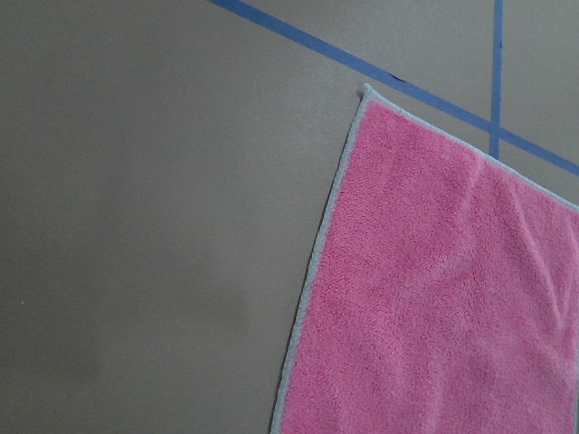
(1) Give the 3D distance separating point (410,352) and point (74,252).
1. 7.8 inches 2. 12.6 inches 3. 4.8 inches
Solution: 1
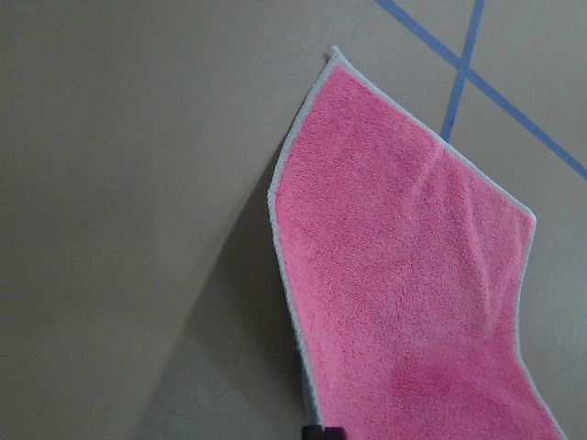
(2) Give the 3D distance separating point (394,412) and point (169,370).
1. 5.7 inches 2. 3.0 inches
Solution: 1
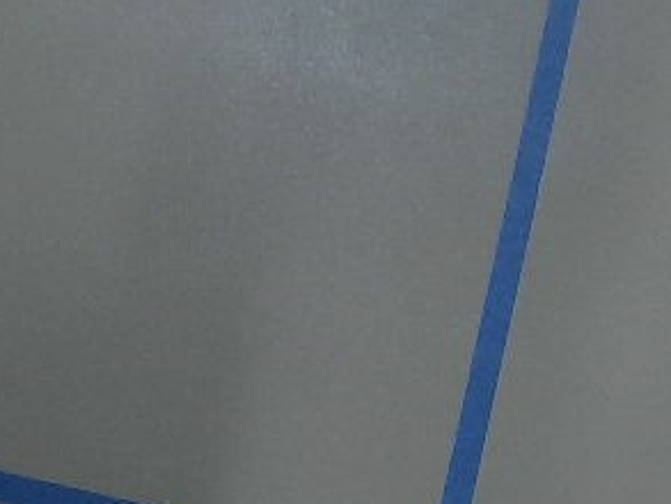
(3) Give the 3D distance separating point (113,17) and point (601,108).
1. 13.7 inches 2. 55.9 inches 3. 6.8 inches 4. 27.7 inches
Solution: 3
